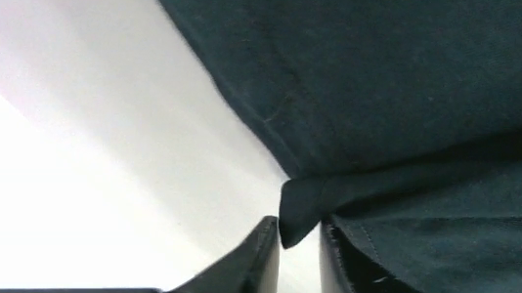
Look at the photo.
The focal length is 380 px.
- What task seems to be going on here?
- Handling or folding fabric
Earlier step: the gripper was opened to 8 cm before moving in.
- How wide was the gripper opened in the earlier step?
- 8 cm
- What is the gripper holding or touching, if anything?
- The gripper's dark fingers are at a corner of the dark cloth.
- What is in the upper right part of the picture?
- It is a piece of dark fabric with a stitched edge.
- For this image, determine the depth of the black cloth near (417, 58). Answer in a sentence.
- The scene depth at the black cloth near (417, 58) is 9.7 centimeters.
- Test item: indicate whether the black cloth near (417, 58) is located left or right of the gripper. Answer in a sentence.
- To bring the tool in line with the black cloth near (417, 58), nudge it right.
